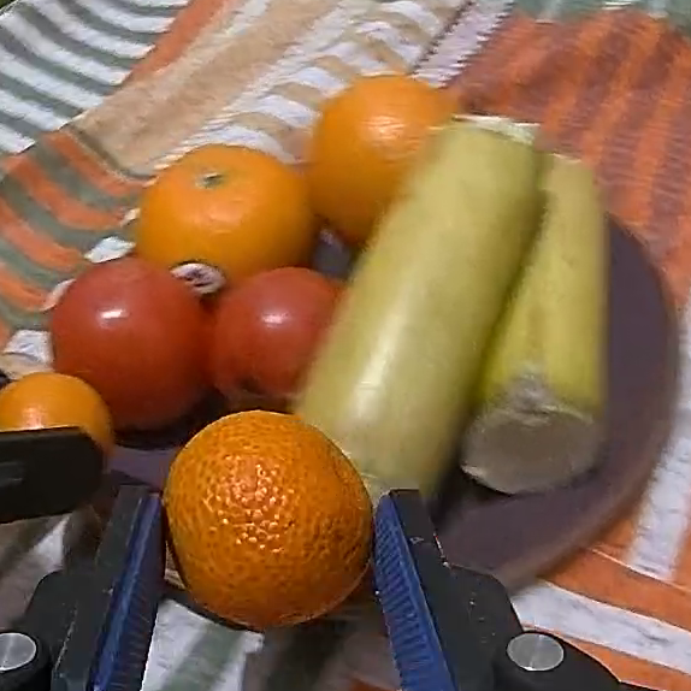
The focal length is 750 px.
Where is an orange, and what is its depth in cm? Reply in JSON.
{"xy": [267, 514], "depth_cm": 11.2}
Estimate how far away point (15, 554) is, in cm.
20.1
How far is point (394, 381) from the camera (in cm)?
15.9
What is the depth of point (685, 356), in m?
0.190
